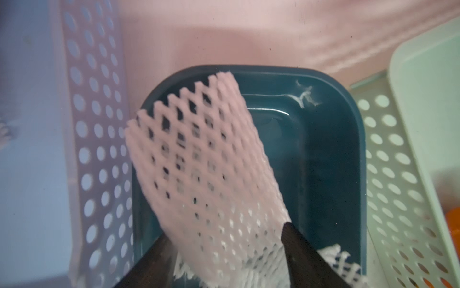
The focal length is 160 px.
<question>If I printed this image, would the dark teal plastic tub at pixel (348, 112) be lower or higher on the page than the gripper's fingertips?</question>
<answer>The dark teal plastic tub at pixel (348, 112) is higher in the image.</answer>
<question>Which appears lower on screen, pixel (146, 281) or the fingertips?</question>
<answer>Pixel (146, 281) is lower in the photo.</answer>
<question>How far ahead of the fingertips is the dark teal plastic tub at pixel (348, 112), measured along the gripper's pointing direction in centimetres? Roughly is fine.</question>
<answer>The dark teal plastic tub at pixel (348, 112): 6 cm.</answer>
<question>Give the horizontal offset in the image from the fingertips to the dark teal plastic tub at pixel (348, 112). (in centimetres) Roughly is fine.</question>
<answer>9 cm right.</answer>
